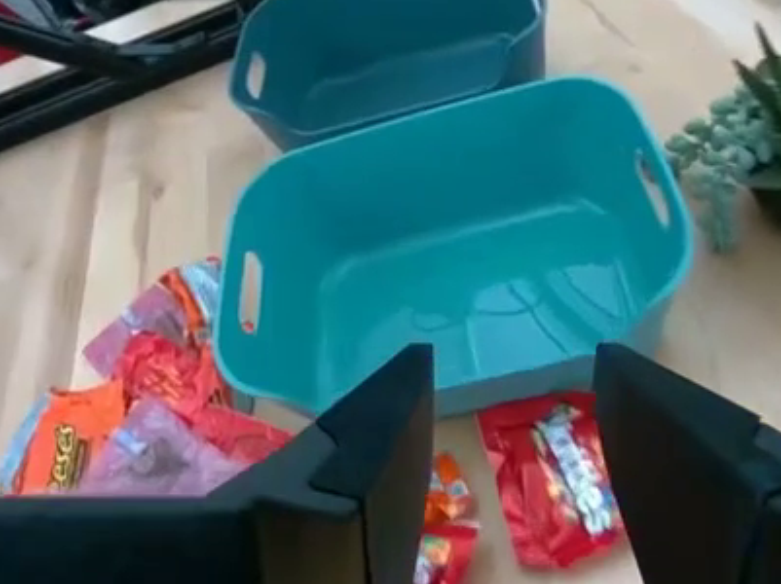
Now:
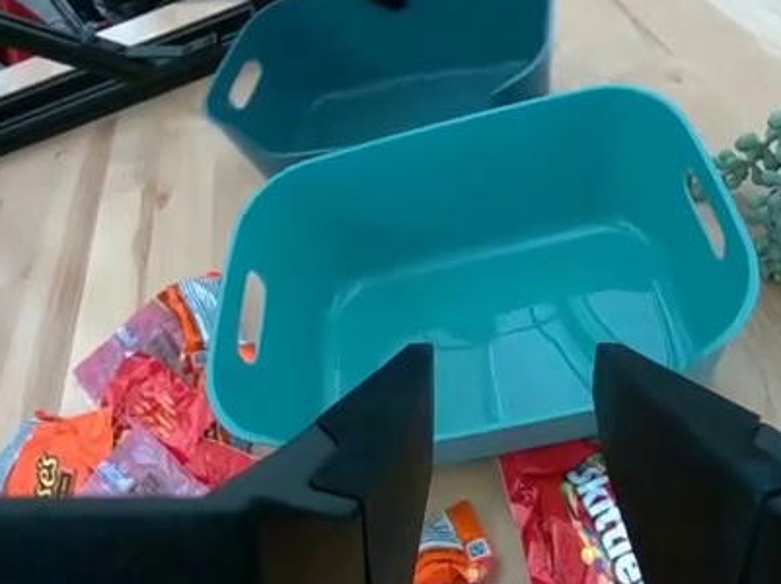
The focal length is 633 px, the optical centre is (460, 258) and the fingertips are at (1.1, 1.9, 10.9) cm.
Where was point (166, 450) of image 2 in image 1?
[175, 416]
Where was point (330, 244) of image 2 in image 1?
[322, 226]
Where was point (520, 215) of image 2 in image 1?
[496, 195]
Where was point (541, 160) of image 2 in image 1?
[513, 146]
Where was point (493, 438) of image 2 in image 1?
[468, 391]
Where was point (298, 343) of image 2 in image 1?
[295, 316]
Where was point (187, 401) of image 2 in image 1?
[192, 373]
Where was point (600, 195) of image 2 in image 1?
[565, 177]
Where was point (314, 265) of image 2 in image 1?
[309, 246]
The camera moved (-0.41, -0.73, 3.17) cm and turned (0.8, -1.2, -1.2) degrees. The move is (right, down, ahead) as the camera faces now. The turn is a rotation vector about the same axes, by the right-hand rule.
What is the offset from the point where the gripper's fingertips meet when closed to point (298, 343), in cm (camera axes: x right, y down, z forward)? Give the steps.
In image 1: (295, 316)
Lens distortion: small
Corrected for the turn = (295, 316) rotated by (-0.8, 1.2, 1.2) degrees = (308, 321)
Disparity in y = 321 − 343 = -22 px
Pixels from centre = 321 − 258 = 63 px
Depth = (focal length × move down − pixels from centre × move ahead) ÷ disparity = (633 × (-0.73) − 63 × 3.17) ÷ (-22) = (-462.09 − 199.71) ÷ (-22) = -661.8 ÷ (-22) = 30.1 cm
Right of the camera = (x − centre x) × depth ÷ focal length = (298 − 460) × 30.1 ÷ 633 = -7.7 cm
Down from the camera = (y − centre y) × depth ÷ focal length = (343 − 258) × 30.1 ÷ 633 = 4.0 cm
From the fingertips = (right, down, depth) − fingertips = (-7.7, 4.0, 30.1) − (1.1, 1.9, 10.9) = (-8.8, 2.1, 19.2) cm
Is that point where the fingertips would close? no
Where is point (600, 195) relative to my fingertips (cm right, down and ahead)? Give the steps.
In image 1: (565, 177)
Lens distortion: small
Corrected for the turn = (565, 177) rotated by (-0.8, 1.2, 1.2) degrees = (580, 188)
Disparity in x = 580 − 600 = -20 px
Pixels from centre = 580 − 460 = 120 px
Depth = (focal length × move right − pixels from centre × move ahead) ÷ disparity = (633 × (-0.41) − 120 × 3.17) ÷ (-20) = (-259.53 − 380.4) ÷ (-20) = -639.93 ÷ (-20) = 32.0 cm
Right of the camera = (x − centre x) × depth ÷ focal length = (600 − 460) × 32.0 ÷ 633 = 7.1 cm
Down from the camera = (y − centre y) × depth ÷ focal length = (195 − 258) × 32.0 ÷ 633 = -3.2 cm
From the fingertips = (right, down, depth) − fingertips = (7.1, -3.2, 32.0) − (1.1, 1.9, 10.9) = (6.0, -5.1, 21.1) cm
Is that point where the fingertips would close? no
